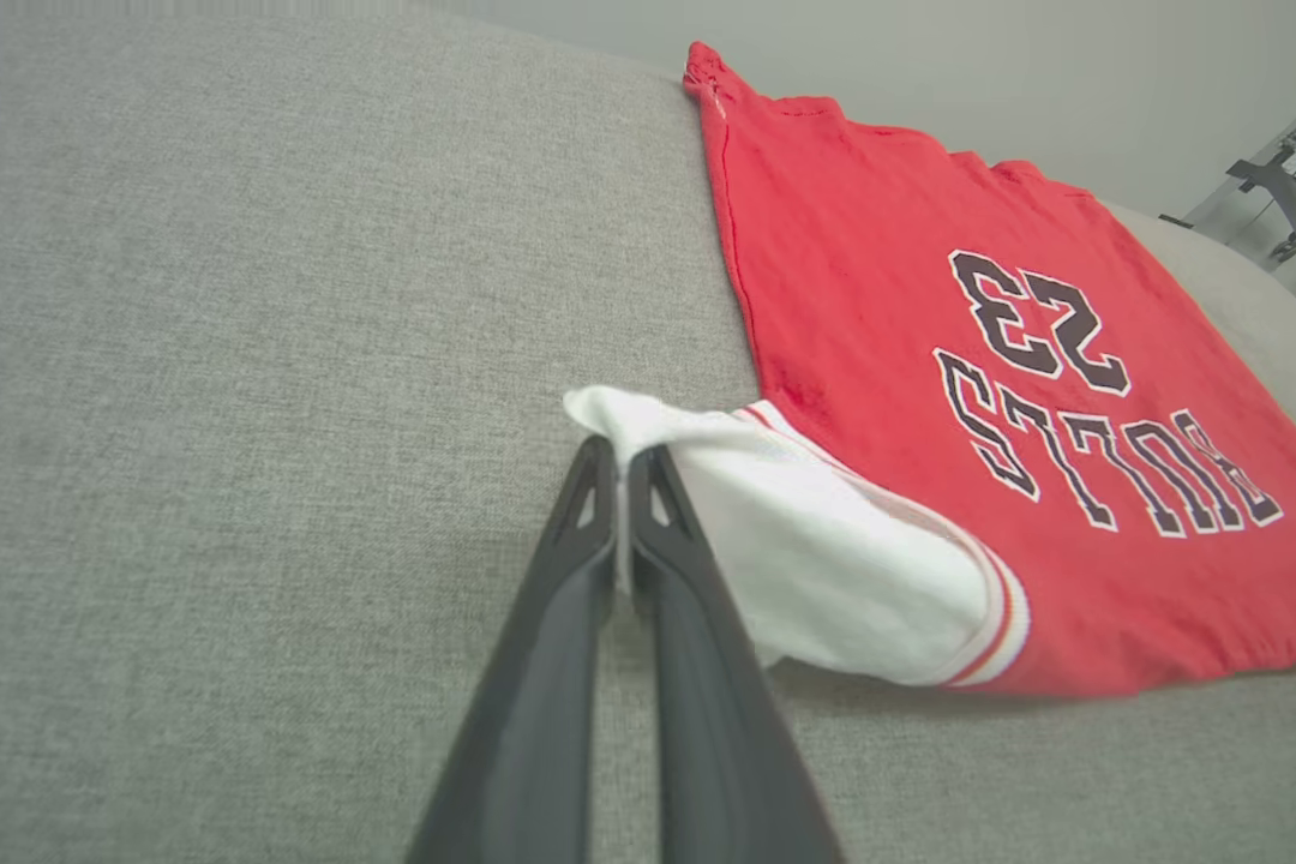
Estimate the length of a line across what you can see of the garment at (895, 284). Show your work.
Physical size ≈ 39.3 cm
Endpoints: (691, 53), (1237, 670)
Apparent size = √((1237 − 691)² + (670 − 53)²) = 824 px
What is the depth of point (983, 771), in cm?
16.4
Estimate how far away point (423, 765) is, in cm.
13.2
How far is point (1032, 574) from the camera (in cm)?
19.4
